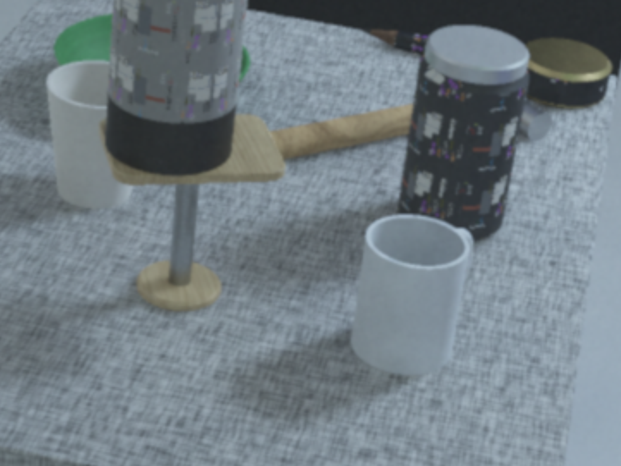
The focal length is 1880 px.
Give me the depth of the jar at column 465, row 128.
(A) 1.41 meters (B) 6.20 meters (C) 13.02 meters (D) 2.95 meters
A
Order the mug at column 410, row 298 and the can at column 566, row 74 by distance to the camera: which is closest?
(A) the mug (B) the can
A
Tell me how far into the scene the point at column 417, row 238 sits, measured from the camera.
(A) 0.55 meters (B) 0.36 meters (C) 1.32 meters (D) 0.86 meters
C
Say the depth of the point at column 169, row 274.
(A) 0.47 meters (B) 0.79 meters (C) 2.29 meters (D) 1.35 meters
D
